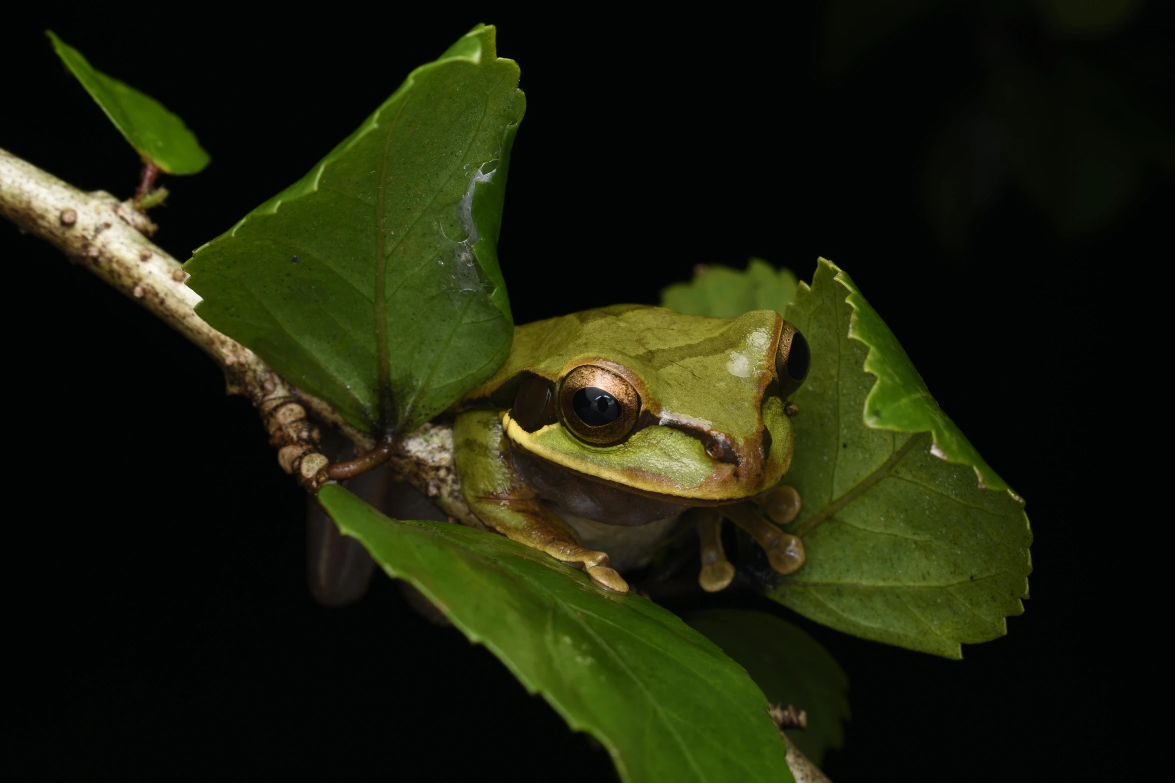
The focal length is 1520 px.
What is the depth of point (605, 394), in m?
0.11
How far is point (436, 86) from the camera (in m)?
0.10
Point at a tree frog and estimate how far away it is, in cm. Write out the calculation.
Position in the image: (637, 434)
Opposite edges: (454, 455), (789, 420)
Size in pixels = sqrt((789 - 454)**2 + (455 - 420)**2) = 337 px
Actual size ~ 2.6 cm
Distance = focal length * actual size / size in pixels = 1520 * 2.6 / 337 = 11.7 cm
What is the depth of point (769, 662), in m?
0.15
